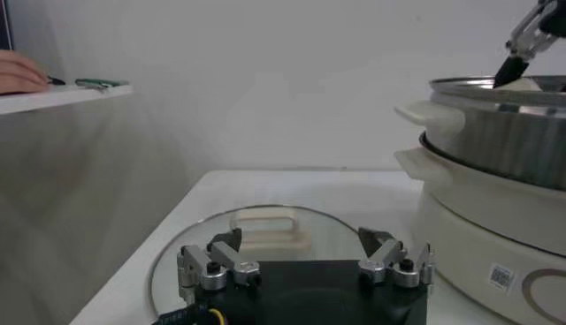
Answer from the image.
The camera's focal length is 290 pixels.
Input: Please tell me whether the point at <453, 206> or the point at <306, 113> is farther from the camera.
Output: The point at <306, 113>.
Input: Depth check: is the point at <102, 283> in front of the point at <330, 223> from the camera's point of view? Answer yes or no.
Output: No.
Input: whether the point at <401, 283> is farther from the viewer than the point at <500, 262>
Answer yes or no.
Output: No.
